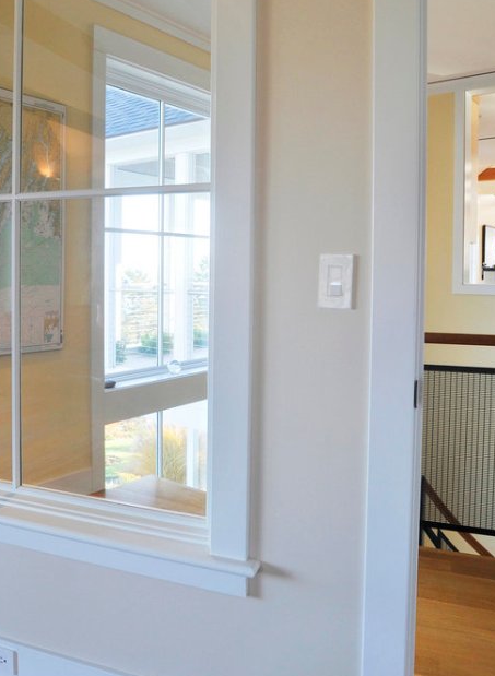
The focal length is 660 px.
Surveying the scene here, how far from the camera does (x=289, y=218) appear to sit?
1.51 metres

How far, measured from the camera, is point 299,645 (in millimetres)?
1585

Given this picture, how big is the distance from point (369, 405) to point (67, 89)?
1.18 meters

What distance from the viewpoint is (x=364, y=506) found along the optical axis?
59.1 inches

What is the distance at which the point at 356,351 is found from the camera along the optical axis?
148cm

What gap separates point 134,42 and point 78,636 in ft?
5.29

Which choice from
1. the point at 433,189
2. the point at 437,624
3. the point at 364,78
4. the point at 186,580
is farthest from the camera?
the point at 433,189

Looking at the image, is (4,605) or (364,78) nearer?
(364,78)

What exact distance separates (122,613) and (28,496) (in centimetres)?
42

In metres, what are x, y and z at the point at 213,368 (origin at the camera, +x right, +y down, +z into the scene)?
(-0.08, 0.07, 1.58)

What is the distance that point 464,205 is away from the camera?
494cm

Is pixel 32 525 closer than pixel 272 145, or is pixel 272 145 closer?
pixel 272 145

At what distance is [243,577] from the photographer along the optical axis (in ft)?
5.22

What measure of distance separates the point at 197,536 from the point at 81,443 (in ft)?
1.44

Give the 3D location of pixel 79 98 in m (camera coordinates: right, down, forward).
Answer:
(-0.47, -0.67, 1.75)

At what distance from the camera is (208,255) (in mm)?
1636

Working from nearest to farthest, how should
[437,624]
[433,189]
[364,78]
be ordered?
[364,78] < [437,624] < [433,189]

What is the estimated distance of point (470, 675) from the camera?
2110mm

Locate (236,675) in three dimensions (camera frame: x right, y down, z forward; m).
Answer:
(-0.03, 0.80, 1.65)

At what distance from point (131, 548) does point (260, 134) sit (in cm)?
107

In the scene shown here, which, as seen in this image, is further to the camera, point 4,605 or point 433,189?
point 433,189

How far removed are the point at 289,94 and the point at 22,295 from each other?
95cm

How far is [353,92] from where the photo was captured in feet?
4.65
